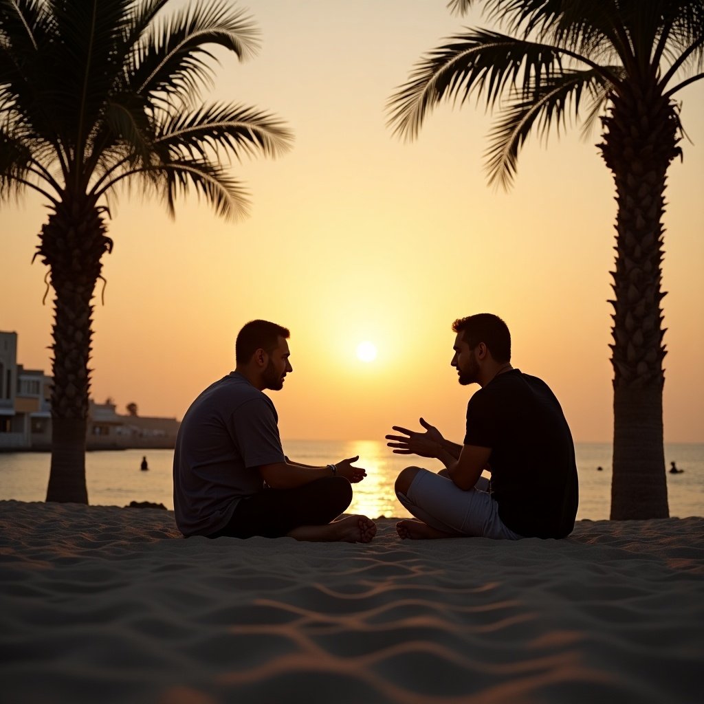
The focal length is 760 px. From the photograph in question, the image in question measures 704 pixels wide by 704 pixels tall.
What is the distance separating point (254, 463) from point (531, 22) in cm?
727

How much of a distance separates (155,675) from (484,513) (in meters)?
3.12

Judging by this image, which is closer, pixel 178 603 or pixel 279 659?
pixel 279 659

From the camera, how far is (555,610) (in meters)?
2.64

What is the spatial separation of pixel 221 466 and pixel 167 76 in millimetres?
9161

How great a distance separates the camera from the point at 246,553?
13.7 ft

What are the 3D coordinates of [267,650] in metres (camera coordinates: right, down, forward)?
(-0.25, 0.87, 2.23)

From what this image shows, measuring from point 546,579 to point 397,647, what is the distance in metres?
1.15

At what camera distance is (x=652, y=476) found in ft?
29.4

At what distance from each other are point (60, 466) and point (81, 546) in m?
7.48

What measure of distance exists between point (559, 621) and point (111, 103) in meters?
10.2

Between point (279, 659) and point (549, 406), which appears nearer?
point (279, 659)

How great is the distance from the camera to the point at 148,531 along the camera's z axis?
5.62 m

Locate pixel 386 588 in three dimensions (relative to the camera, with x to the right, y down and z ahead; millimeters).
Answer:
(136, 947, 3037)

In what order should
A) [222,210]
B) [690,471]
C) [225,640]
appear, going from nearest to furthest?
[225,640] → [222,210] → [690,471]

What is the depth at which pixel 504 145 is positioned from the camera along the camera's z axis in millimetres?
11750

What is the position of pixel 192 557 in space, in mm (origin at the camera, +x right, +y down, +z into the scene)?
(-814, 1053, 3887)

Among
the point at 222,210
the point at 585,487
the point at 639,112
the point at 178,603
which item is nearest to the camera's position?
the point at 178,603

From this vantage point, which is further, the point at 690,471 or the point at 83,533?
the point at 690,471

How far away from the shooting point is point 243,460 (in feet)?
16.0

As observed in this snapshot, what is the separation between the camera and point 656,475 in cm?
899

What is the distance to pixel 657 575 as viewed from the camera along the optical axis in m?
3.48

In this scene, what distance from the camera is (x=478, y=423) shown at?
15.2 ft
